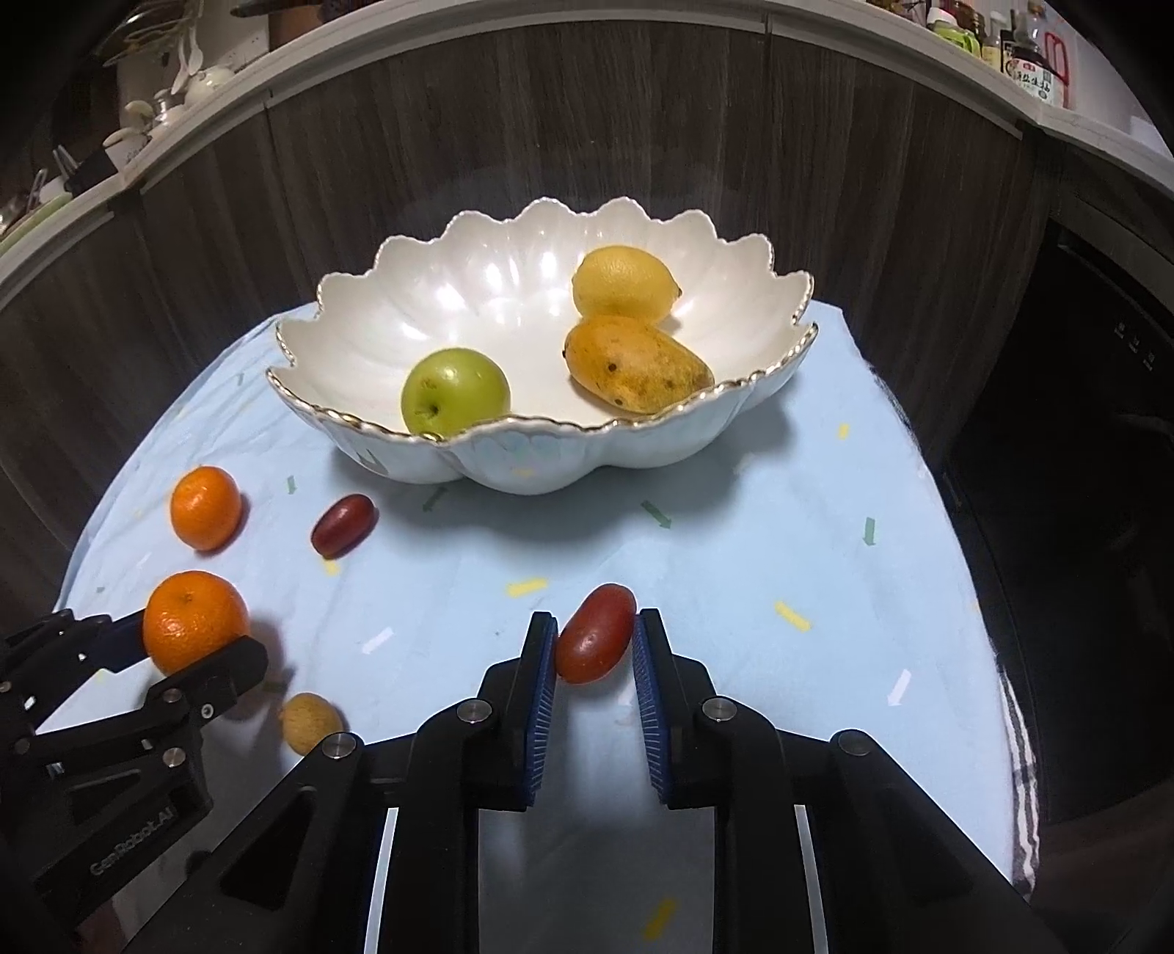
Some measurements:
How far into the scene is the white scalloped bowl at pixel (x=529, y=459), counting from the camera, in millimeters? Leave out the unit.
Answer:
134
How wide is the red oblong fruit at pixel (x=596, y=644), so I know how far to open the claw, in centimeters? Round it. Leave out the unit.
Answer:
2
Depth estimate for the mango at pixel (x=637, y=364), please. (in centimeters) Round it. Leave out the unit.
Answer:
20
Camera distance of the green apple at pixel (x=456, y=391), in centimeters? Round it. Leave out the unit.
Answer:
17
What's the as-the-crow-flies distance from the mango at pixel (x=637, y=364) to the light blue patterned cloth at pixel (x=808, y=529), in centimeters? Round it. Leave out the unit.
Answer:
10
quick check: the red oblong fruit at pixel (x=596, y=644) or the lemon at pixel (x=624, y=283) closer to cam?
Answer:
red oblong fruit
